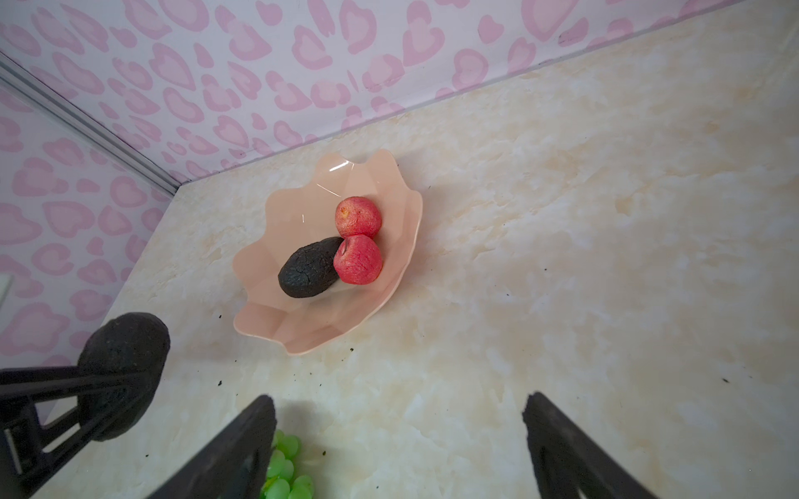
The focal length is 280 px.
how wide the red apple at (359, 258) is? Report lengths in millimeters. 51 millimeters
